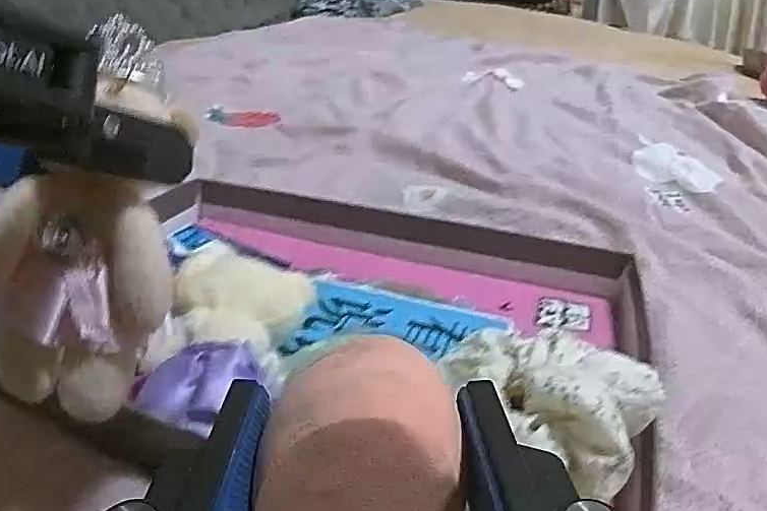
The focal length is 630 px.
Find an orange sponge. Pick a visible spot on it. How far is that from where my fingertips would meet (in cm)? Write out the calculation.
Where the fingertips would meet: pixel (373, 407), depth ≈ 12.9 cm
Orange sponge: pixel (358, 486), depth ≈ 9.4 cm
Forward = object depth − fingertip depth = 9.4 − 12.9 = -3.5 cm
Right of the fingertips ≈ -0.3 cm
Down from the fingertips ≈ 0.3 cm
Straight-line distance = √(forward² + right² + down²) = √((-3.5)² + (-0.3)² + 0.3²) = 3.5 cm
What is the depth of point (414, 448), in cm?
9.5
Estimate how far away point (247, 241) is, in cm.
41.5
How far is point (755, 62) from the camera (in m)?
1.214
